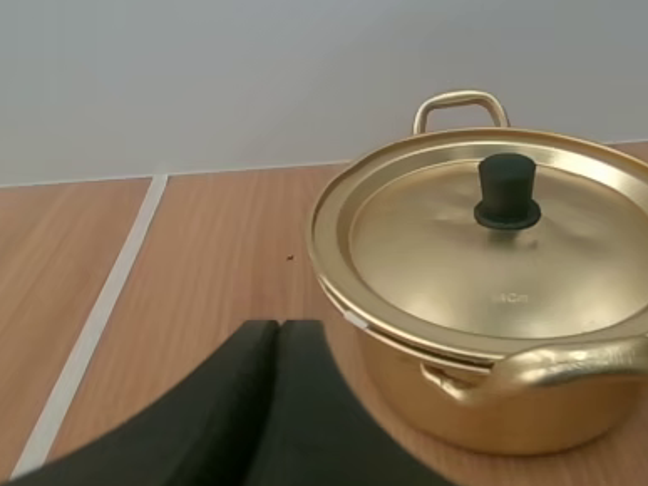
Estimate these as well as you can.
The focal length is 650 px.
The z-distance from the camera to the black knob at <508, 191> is 26 centimeters.
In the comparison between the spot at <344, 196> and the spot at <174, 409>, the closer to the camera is the spot at <174, 409>.
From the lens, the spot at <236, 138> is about 48 centimeters away.
